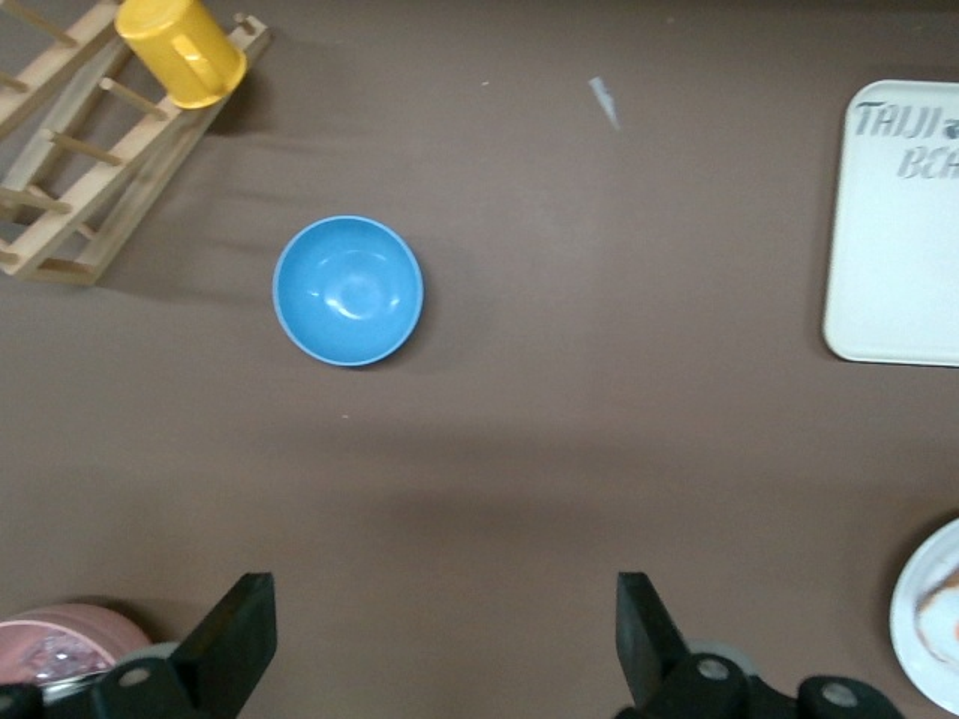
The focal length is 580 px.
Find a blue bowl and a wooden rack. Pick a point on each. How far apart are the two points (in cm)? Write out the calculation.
Blue bowl: at (348, 277), depth ≈ 55.6 cm
Wooden rack: at (128, 176), depth ≈ 50.8 cm
Difference across the image ≈ 20.3 cm
Depth difference = 55.6 - 50.8 = 4.8 cm
Straight-line distance = √(difference across the image² + depth difference²) = √(20.3² + 4.8²) = 20.9 cm
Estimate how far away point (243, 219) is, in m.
0.57
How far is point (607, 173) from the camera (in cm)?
56.0
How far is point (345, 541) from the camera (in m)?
0.59
